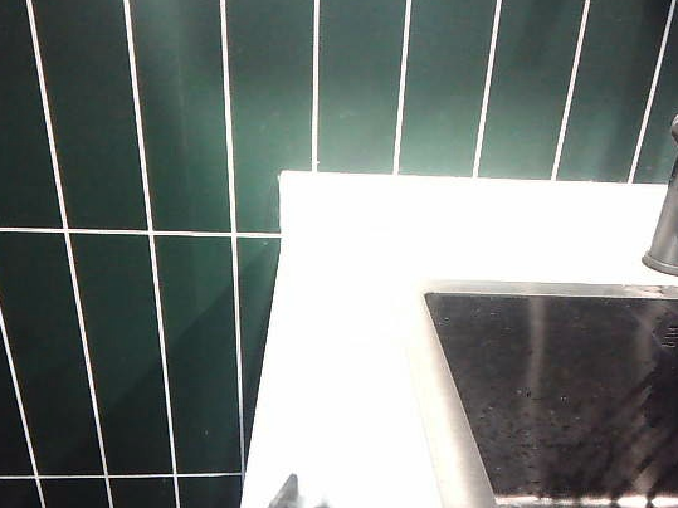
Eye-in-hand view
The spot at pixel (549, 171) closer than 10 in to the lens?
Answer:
No
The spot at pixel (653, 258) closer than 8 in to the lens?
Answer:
No
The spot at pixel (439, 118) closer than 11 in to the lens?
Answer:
No
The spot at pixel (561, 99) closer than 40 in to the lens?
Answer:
Yes
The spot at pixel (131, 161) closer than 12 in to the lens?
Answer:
No
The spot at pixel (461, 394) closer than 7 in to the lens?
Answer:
No
